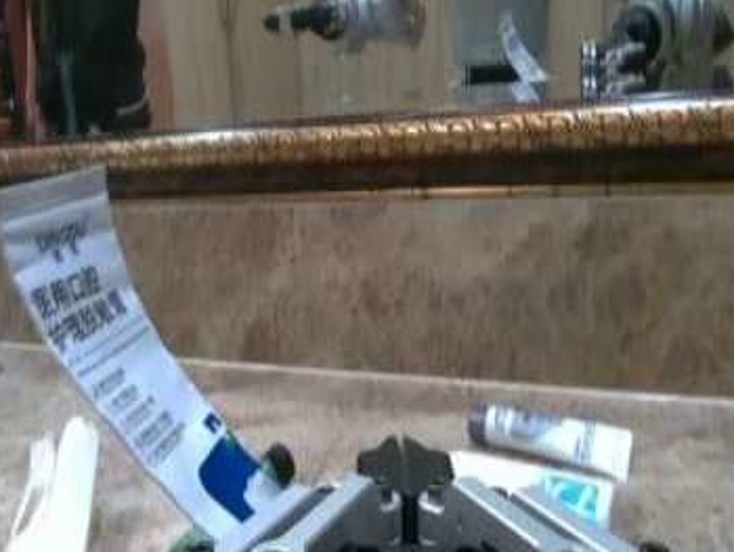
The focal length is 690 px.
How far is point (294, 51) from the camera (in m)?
2.912
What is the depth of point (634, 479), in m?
0.459
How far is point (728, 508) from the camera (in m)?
0.424
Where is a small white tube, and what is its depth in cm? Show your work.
Position in the image: (596, 448)
Endpoints: (469, 416), (630, 456)
Apparent size = sqrt((630 - 469)**2 + (456 - 416)**2) = 166 px
Actual size ~ 11.4 cm
Distance from the camera = focal length * actual size / apparent size = 690 * 11.4 / 166 = 47.4 cm
